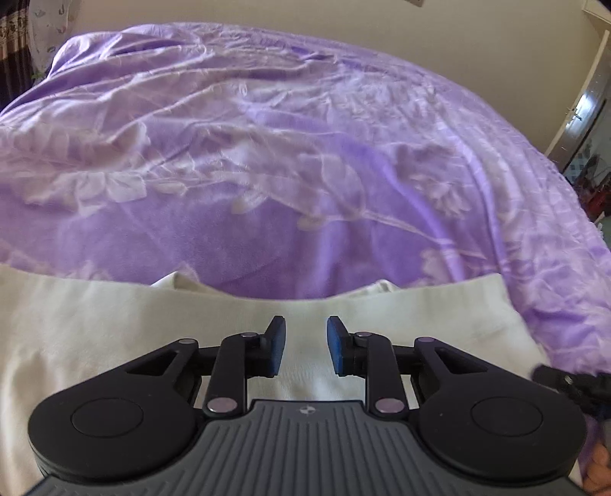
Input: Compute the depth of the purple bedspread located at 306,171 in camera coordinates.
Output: 26.5 cm.
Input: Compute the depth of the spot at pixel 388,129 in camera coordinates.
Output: 38.5 cm.
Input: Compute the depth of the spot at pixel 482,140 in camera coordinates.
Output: 49.4 cm.
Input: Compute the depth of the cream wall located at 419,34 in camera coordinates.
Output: 127.1 cm.
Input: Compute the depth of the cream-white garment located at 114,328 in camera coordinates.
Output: 13.8 cm.
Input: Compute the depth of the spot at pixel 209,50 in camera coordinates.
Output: 40.4 cm.
